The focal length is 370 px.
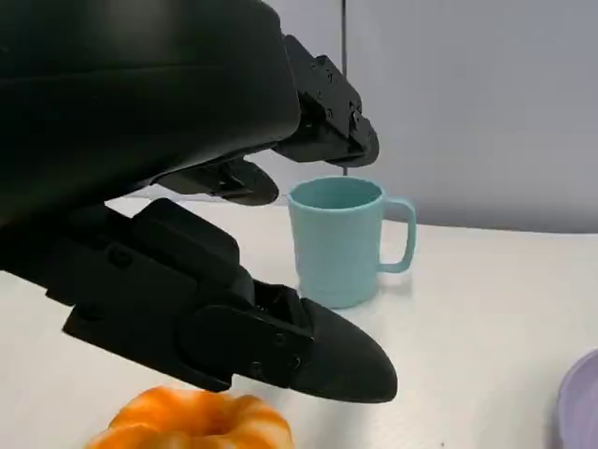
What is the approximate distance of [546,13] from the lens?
1.203ft

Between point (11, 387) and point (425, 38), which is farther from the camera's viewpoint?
point (425, 38)

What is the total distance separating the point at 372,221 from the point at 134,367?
212mm

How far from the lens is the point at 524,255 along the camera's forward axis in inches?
15.24

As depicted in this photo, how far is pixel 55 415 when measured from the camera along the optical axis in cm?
23.8

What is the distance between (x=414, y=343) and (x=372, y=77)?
0.982 ft

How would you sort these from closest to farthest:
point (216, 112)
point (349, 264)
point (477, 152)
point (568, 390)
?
1. point (216, 112)
2. point (568, 390)
3. point (349, 264)
4. point (477, 152)

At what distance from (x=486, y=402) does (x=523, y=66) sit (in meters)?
0.345

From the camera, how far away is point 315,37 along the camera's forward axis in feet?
1.384

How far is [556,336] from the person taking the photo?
28.1 cm

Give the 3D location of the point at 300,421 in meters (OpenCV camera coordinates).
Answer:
(-0.002, 0.122, 0.227)

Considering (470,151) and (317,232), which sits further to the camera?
(470,151)

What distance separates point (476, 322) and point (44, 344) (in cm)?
35.8

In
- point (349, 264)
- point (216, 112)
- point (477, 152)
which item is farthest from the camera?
point (477, 152)

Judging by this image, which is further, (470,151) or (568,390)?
(470,151)

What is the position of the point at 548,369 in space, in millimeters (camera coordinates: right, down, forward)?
(169, 100, 252)

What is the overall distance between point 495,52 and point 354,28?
153 millimetres

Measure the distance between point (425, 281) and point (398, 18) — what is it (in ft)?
0.923

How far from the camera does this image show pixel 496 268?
0.368m

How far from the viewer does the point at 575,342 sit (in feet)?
0.898

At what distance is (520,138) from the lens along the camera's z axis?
1.375ft

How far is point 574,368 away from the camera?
0.728 ft

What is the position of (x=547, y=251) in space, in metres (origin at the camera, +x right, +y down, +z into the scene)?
(0.263, 0.027, 0.394)
